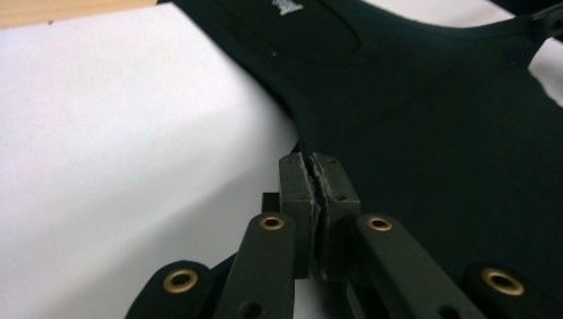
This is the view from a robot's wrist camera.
Prompt: Depth of pixel (255,230) from the viewer?
Response: around 6.8 centimeters

Prompt: distance from camera to pixel (270,141)?
Response: around 18.8 centimeters

Prompt: Answer this for the image: pixel (181,132) closer to the camera than pixel (282,28)? Reply YES or NO.
Response: YES

Prompt: So how far is pixel (282,28) from pixel (270,141)?
Response: around 13.9 centimeters

Prompt: Compared with pixel (198,31), is pixel (402,37) closer to the camera? Reply YES or NO.
Response: NO

Prompt: I'd like the distance from the camera to pixel (90,210).
Response: around 13.7 centimeters

